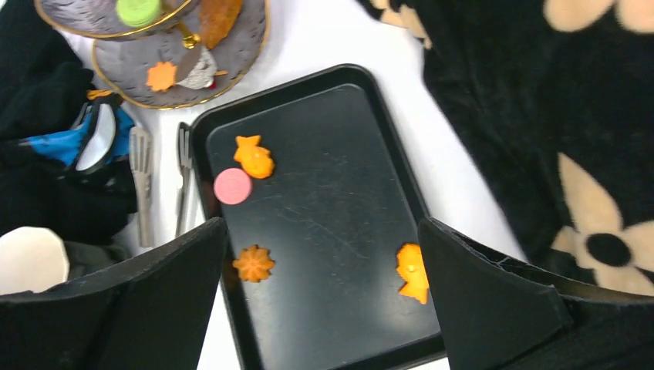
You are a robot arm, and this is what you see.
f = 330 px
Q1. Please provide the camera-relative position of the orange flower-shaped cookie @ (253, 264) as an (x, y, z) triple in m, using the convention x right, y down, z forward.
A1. (-0.082, 0.088, 0.378)

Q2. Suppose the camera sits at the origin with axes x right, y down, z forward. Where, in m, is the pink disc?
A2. (-0.112, -0.002, 0.403)

